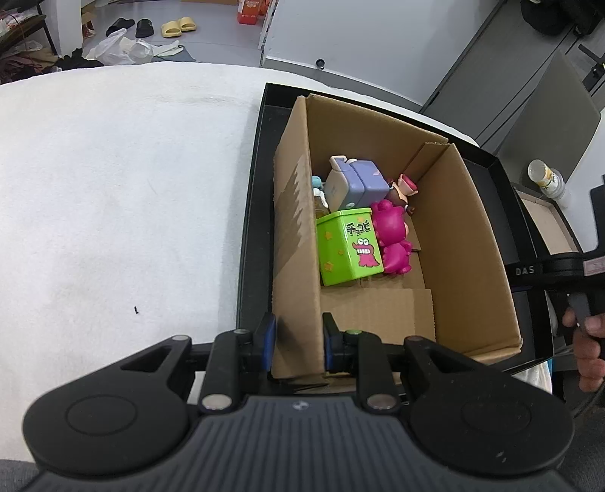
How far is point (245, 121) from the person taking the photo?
0.995 ft

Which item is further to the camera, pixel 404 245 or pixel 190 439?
pixel 404 245

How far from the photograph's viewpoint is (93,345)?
0.527ft

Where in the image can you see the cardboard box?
(378, 234)

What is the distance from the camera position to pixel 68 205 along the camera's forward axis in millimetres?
198

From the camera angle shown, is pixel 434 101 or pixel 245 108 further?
pixel 434 101

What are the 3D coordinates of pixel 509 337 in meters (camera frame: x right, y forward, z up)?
(0.153, 0.157, -0.061)

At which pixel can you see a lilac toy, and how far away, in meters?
(359, 185), 0.231 meters

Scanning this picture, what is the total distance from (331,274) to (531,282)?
0.177 metres

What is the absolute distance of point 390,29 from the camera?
0.962 m

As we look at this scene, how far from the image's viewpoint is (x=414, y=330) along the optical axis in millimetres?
230

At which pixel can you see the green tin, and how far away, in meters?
[349, 245], 0.198 meters

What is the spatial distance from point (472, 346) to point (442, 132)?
325 mm

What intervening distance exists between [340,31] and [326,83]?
296mm

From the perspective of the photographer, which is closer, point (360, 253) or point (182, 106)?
point (360, 253)

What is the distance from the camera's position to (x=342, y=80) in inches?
48.41

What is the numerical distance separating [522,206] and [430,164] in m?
0.348

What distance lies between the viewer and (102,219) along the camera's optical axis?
0.672ft

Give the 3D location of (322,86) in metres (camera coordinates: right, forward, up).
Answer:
(0.035, 0.384, 0.258)

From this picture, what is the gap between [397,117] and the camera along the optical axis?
0.353 m
